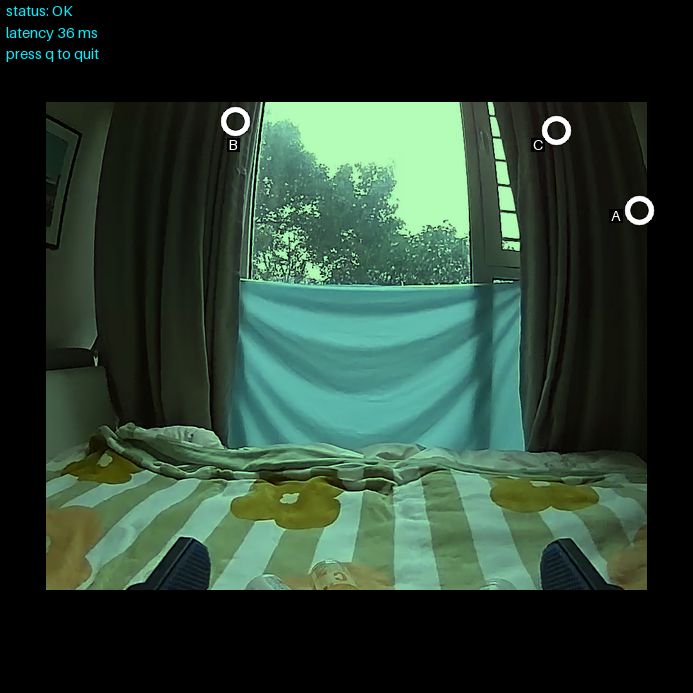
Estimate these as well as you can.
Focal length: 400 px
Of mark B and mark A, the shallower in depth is mark A.
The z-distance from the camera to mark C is 114.7 centimeters.
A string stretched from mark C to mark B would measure 114.8 centimeters.
